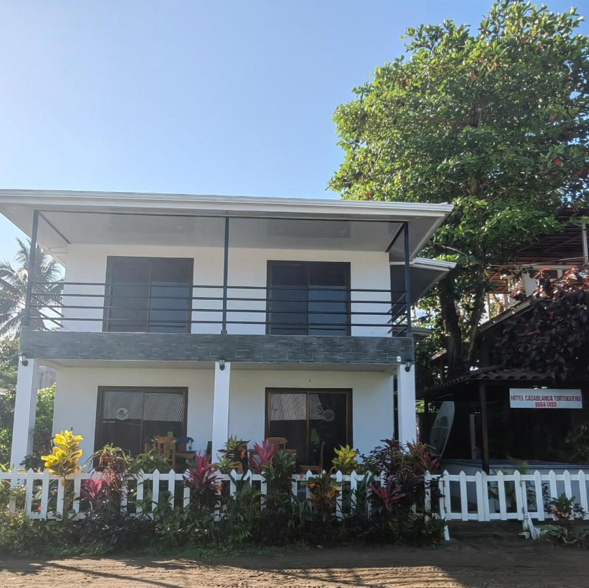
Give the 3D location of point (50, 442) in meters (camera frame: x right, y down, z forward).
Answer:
(-4.66, 2.84, 11.32)

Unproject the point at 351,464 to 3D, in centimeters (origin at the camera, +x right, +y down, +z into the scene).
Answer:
(84, 253, 879)

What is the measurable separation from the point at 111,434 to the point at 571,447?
9.15 meters

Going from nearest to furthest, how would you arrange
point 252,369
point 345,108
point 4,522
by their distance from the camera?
point 4,522 < point 252,369 < point 345,108

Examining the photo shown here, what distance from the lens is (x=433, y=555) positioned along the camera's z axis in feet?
25.1

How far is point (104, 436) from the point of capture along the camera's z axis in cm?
1142

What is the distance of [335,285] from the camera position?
1228cm

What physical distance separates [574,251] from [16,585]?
16.3 metres

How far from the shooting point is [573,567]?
23.4ft

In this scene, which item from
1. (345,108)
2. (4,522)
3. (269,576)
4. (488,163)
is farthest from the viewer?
(345,108)

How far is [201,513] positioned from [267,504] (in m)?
0.91

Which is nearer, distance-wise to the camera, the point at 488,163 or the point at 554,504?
the point at 554,504

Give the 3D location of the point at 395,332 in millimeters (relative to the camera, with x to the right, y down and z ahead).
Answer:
(2116, 812, 12383)

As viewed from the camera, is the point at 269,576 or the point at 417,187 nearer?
the point at 269,576

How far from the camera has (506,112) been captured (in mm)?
15297

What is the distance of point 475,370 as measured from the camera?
11.9 metres

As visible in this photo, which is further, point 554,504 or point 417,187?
point 417,187

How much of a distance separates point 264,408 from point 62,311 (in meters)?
4.41

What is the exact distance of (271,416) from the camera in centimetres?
1163

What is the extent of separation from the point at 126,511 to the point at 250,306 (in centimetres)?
488

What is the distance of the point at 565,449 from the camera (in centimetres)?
1220

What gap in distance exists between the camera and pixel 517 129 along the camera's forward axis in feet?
49.5

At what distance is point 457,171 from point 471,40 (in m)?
3.97
